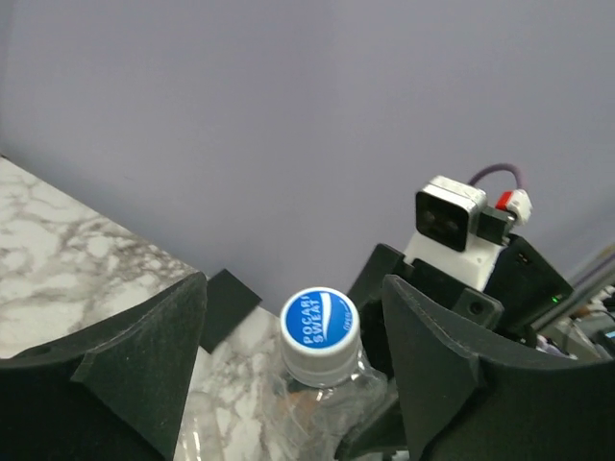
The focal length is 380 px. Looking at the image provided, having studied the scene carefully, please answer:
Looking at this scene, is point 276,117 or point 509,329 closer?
point 509,329

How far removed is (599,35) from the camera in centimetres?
49.8

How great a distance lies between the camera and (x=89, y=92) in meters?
0.648

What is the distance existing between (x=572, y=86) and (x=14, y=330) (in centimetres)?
83.1

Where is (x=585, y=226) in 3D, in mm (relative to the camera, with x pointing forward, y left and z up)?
(624, -461, 15)

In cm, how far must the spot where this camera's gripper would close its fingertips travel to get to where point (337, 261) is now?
58.5

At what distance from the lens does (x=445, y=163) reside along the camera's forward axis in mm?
611

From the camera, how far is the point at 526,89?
54.2 cm

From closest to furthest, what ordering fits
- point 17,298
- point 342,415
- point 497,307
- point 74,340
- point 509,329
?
point 74,340, point 342,415, point 497,307, point 509,329, point 17,298

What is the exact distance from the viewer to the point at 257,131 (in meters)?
0.635

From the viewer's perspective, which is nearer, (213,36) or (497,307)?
(497,307)

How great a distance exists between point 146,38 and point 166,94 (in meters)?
0.086

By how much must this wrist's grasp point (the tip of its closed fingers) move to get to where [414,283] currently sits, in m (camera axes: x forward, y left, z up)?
(0.111, -0.078, -0.015)

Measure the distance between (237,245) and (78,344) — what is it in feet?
2.213

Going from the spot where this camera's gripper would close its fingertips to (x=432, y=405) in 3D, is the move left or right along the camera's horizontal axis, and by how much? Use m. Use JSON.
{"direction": "right", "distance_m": 0.036}

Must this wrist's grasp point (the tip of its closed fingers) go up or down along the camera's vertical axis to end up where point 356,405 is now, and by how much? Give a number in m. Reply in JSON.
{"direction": "down", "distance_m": 0.071}

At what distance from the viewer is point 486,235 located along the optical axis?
24.8cm

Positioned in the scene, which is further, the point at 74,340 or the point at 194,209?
the point at 194,209

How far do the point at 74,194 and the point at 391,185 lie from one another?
1.962 feet

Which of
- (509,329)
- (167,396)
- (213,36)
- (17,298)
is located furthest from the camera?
(213,36)

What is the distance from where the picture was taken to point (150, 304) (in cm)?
10.8

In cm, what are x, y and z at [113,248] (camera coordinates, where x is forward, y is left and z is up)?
(67.0, 35.2, -2.3)

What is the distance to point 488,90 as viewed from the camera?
551mm

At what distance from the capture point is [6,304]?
50.2cm

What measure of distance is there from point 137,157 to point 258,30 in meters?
0.321

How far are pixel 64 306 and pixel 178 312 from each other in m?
0.536

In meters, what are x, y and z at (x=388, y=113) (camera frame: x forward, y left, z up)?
(0.588, -0.122, 0.190)
